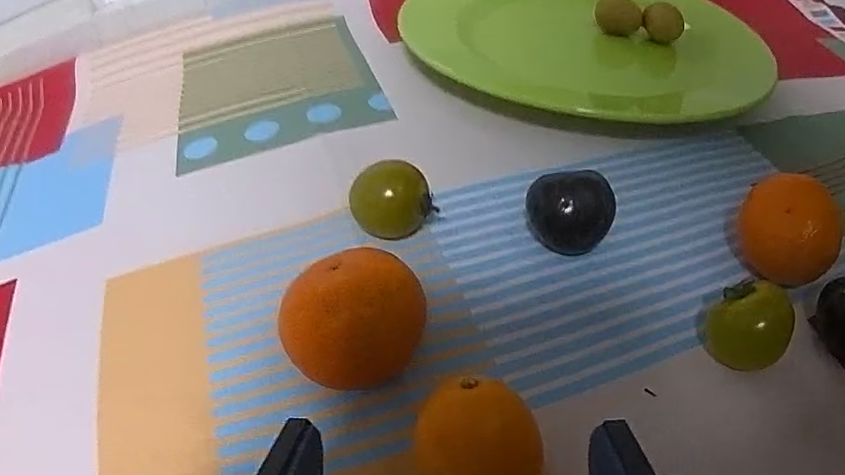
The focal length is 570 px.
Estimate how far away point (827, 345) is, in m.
0.164
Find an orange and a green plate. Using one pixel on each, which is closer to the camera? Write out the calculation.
Orange: at (350, 322), depth ~ 14.1 cm
Green plate: at (516, 33), depth ~ 30.8 cm
Compare the depths: 14.1 < 30.8
Closer: orange
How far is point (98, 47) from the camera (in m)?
0.307
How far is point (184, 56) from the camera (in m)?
0.309
